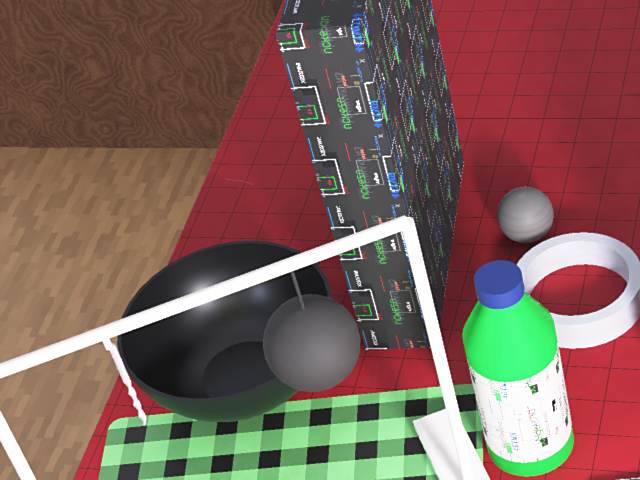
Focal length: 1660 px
(1) What's the straight distance from the ball at pixel (525,214) over to point (465,306) (cm)? Answer in a sentence.
Solution: The estimated distance from point (465,306) to the ball at pixel (525,214) is 8 cm.
(2) What's the straight distance from point (33,96) over to the bowl at pixel (214,333) (cm)? Answer in a sentence.
Solution: The estimated distance from the bowl at pixel (214,333) to point (33,96) is 140 cm.
(3) What's the straight distance from point (425,393) over to point (15,427) (cm)? Answer in a sentence.
Solution: The estimated distance from point (15,427) to point (425,393) is 115 cm.
(4) What's the straight distance from point (513,143) over to point (353,163) (cm)? Answer in a sentence.
Solution: The estimated distance from point (353,163) to point (513,143) is 30 cm.
(5) I'm checking: the ball at pixel (525,214) further than 89 cm from the camera?
Solution: yes
(6) What's the range from the camera to point (33,96) (cm)? Answer in a sentence.
Solution: The estimated depth of point (33,96) from the camera is 258 cm.
(7) How far into the scene is the bowl at pixel (214,333), counting from the camera (cm)? Answer in a sentence.
Solution: In this image, the depth of the bowl at pixel (214,333) is roughly 126 cm.
